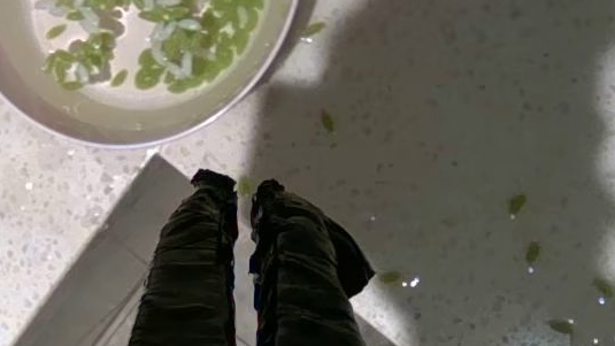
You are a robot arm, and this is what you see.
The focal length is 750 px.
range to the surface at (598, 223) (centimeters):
29.5
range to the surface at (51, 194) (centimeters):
30.8
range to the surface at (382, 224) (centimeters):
30.3
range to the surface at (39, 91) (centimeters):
29.9
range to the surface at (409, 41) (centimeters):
29.4
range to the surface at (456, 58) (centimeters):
29.2
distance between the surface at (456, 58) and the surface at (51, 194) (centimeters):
16.9
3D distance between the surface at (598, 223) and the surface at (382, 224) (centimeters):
7.6
